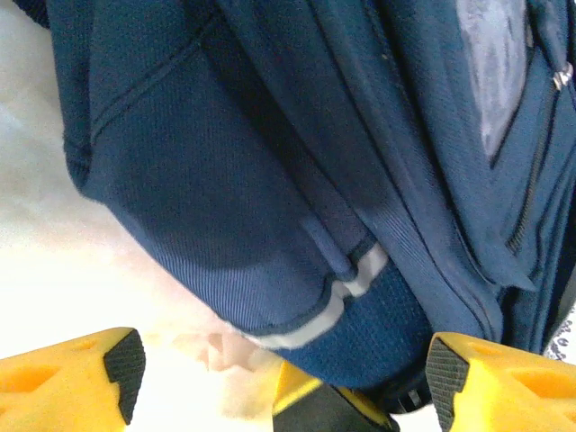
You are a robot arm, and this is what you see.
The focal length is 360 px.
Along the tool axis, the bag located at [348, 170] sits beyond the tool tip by three centimetres.
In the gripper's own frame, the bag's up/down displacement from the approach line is four centimetres up.
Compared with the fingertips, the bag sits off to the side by two centimetres right.
